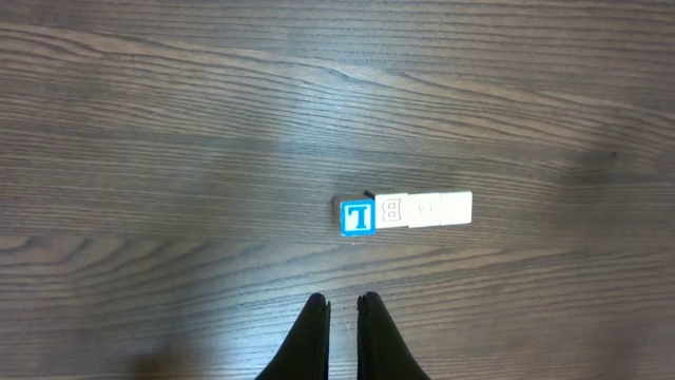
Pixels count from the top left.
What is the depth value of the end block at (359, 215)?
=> 28.9 centimetres.
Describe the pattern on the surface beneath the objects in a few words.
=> Dark wood grain
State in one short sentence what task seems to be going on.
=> Small blocks seem to be getting lined up in a row.
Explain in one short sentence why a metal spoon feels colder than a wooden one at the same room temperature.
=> Metal conducts heat away from your hand faster than wood does.
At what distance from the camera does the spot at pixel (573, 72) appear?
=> 34.2 centimetres.
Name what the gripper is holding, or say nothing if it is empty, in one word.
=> Nothing
